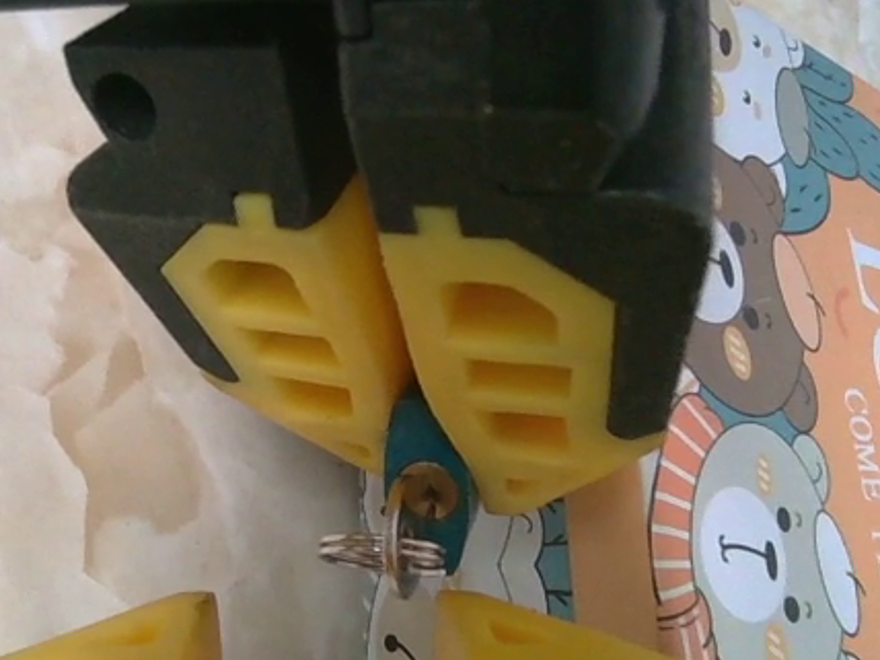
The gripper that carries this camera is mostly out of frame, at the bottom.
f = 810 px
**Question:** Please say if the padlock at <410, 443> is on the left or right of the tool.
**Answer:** Right, as far as I can tell.

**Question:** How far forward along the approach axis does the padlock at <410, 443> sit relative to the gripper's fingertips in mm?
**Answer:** About 15 mm along the axis.

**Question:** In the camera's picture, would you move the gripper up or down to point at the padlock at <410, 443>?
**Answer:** Nudge it up.

